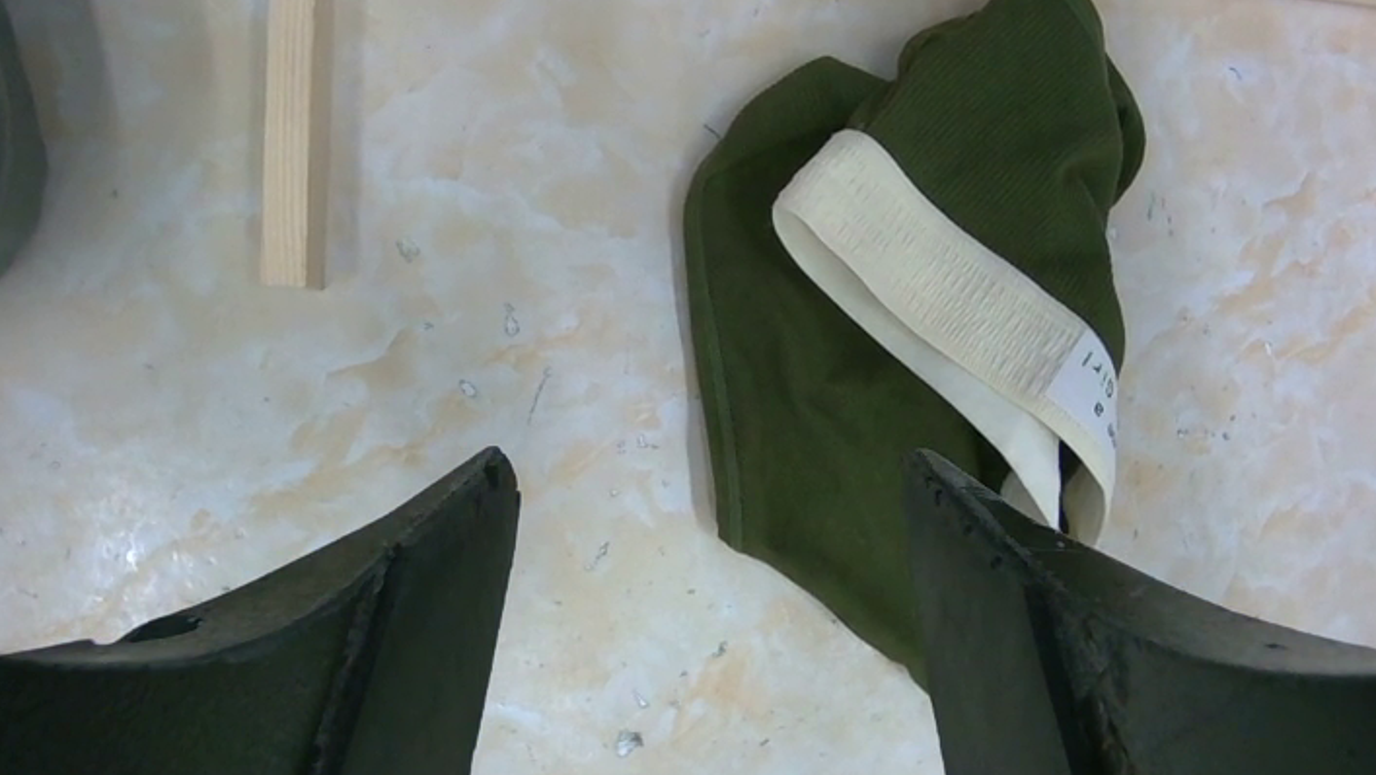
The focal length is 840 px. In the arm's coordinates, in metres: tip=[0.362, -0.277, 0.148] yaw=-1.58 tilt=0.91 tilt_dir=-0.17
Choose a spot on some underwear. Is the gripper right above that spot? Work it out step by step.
Underwear: pixel (812, 423)
Going straight down, the gripper lands at: (626, 434)
Gap right in the picture ~ 0.061 m
Gap up in the picture ~ 0.004 m
Picture right, in the arm's axes = (cos(yaw), sin(yaw)) = (cos(-1.58), sin(-1.58)) = (-0.009, -1.000)
Picture up, in the arm's axes = (-sin(yaw), cos(yaw)) = (1.000, -0.009)
Move = gap right * picture right + gap up * picture up = 0.061 * (-0.009, -1.000) + 0.004 * (1.000, -0.009) = (0.003, -0.061) m
New position = tip + move = (0.362, -0.277) + (0.003, -0.061) = (0.365, -0.338) m
Length of the move = sqrt(0.003**2 + (-0.061)**2) = 0.061 m
Lined up (within 0.02 m)? 0.061 >= 0.02, so no
